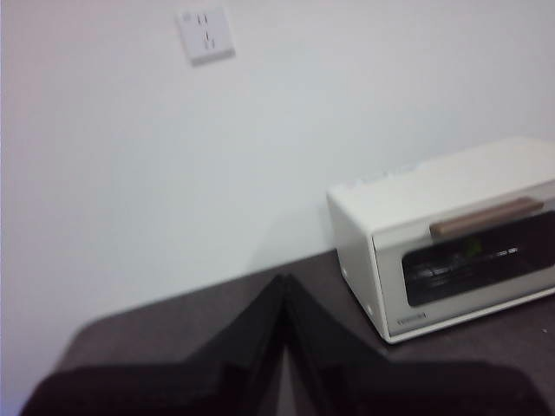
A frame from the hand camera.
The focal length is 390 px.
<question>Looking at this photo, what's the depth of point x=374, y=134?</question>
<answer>85.7 centimeters</answer>
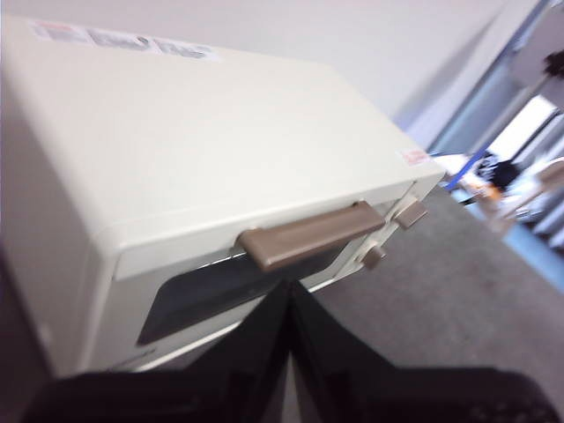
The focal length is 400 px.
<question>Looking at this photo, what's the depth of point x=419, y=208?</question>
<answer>43.0 centimeters</answer>
